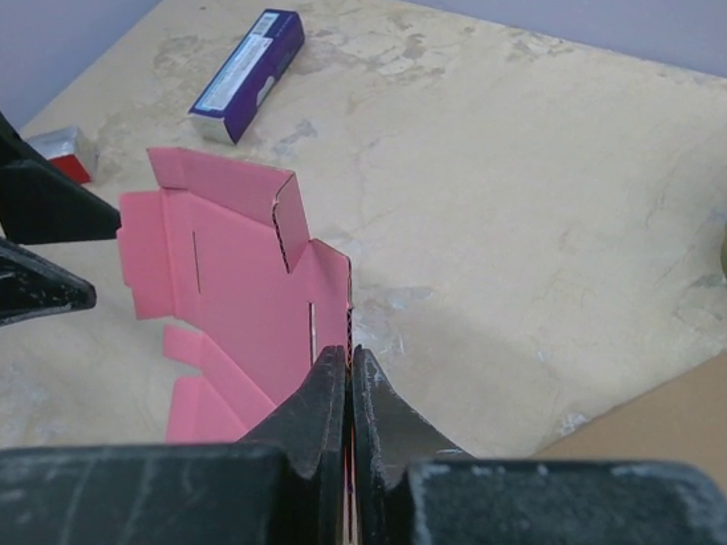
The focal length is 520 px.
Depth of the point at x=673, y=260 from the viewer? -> 45.3cm
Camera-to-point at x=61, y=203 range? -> 30.9cm
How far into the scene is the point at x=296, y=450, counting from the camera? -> 7.5cm
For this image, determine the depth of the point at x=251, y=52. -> 61.0cm
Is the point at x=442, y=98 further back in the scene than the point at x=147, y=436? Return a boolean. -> true
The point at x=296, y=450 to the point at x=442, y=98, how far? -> 56.7cm
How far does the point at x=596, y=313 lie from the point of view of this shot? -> 43.8cm
